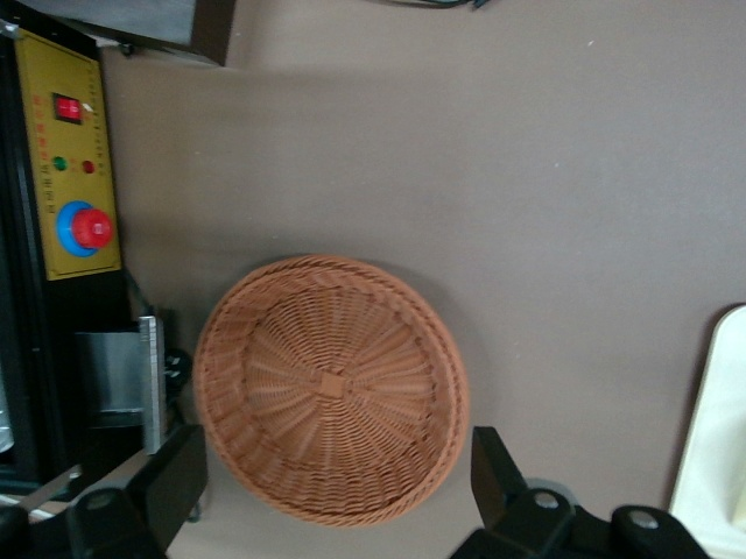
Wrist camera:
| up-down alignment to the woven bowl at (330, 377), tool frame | 10cm down |
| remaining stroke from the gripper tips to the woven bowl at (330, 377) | 32cm |
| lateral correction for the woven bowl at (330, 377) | left |
